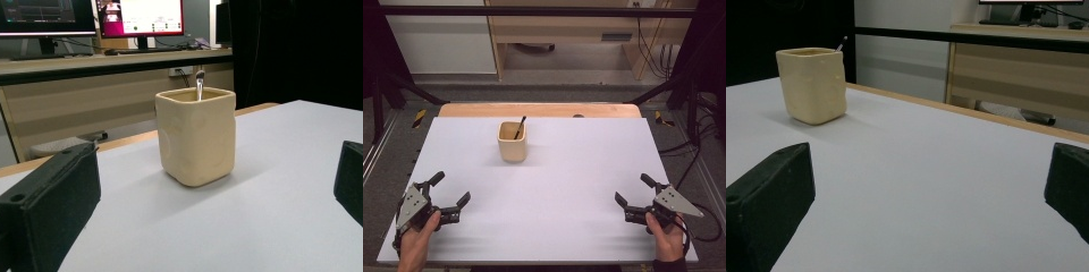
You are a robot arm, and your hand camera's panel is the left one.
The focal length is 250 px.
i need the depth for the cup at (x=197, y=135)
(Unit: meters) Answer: About 0.27 m from the camera.
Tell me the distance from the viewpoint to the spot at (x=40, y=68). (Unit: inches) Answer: Its depth is about 48 in.
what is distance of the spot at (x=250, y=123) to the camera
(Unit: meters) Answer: Estimated at 0.53 m.
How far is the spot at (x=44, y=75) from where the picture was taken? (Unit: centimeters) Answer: Looks like 99 cm.
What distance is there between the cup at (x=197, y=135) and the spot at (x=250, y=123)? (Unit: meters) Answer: I'd say 0.29 m.
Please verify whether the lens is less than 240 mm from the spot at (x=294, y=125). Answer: no
